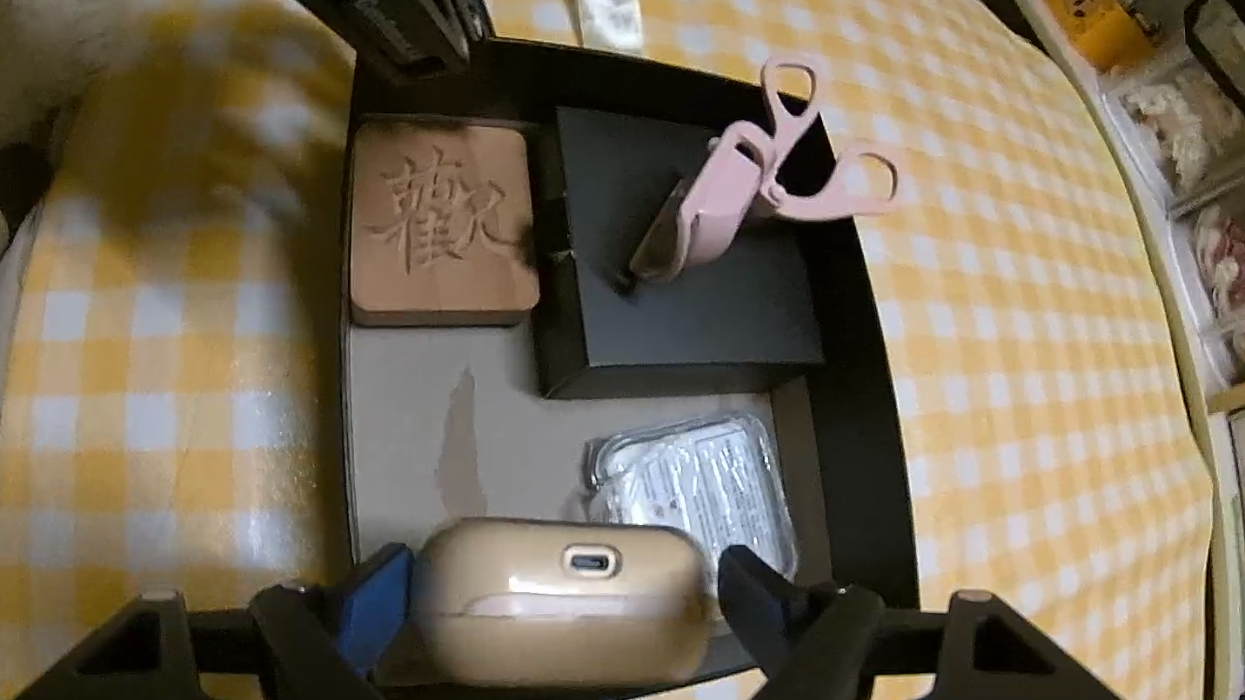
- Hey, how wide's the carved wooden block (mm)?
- 63 mm
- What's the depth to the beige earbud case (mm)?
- 116 mm
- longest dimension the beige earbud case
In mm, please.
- 58 mm
